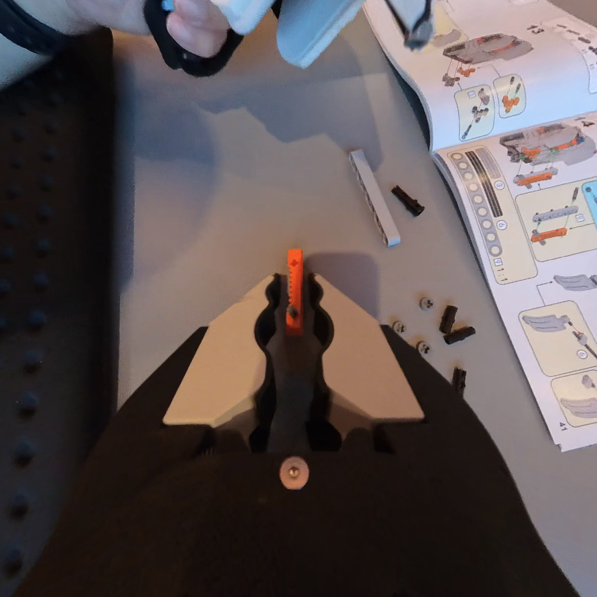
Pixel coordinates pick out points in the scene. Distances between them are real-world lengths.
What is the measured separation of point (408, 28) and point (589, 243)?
0.536 ft

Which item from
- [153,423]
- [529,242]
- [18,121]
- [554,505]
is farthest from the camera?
[18,121]

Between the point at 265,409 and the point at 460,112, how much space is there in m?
0.21

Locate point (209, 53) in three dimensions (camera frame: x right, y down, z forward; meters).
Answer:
(-0.051, -0.140, 0.144)

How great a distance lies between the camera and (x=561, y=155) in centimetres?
15.5

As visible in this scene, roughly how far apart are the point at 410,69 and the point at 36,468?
12.67 inches

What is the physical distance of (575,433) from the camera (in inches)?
5.02

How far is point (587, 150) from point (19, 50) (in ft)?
1.20

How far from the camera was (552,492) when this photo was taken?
12.4cm

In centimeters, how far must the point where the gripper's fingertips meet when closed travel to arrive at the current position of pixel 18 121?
22.0

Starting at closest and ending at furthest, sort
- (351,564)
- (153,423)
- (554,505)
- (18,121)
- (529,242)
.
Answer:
(351,564) < (153,423) < (554,505) < (529,242) < (18,121)

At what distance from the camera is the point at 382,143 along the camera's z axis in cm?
17.5

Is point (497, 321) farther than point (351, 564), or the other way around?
point (497, 321)

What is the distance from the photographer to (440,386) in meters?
0.07

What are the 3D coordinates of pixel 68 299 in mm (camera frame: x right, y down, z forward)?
(-130, 0, 141)

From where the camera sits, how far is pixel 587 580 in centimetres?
11.5

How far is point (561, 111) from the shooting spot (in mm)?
165

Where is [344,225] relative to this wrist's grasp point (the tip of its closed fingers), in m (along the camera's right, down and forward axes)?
(0.032, -0.034, 0.010)

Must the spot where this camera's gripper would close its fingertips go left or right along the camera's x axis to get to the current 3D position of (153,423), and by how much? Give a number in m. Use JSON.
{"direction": "left", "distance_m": 0.035}

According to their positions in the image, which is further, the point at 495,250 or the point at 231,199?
the point at 231,199

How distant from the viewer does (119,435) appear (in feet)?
0.20

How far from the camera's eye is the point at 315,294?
12.1cm

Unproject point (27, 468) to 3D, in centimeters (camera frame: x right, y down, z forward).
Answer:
(-13.1, 8.2, 12.1)

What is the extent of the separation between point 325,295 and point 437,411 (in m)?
0.06

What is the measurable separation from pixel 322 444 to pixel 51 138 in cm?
25.8

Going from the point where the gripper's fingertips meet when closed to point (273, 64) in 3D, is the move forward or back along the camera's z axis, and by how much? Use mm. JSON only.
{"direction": "forward", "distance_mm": 44}
